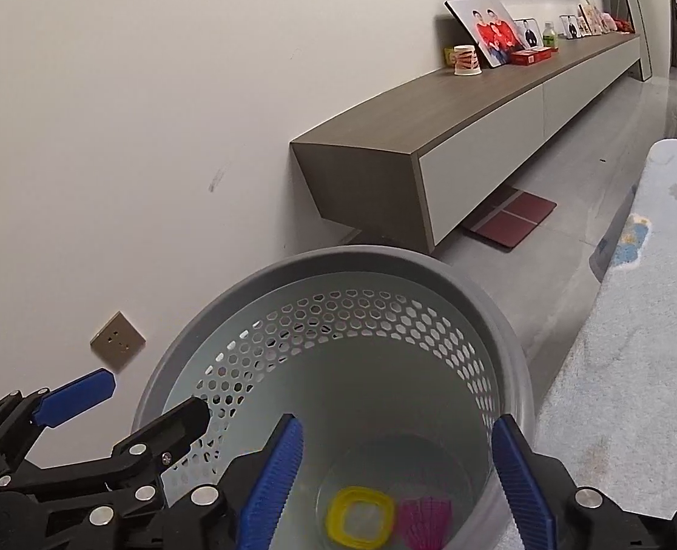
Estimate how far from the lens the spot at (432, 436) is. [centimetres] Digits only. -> 37.2
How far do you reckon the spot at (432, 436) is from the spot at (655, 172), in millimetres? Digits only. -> 389
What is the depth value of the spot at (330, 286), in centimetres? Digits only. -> 30.2
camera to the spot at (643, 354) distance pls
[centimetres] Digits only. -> 16.0
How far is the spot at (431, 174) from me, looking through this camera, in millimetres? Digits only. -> 590
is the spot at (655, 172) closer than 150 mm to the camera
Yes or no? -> No.
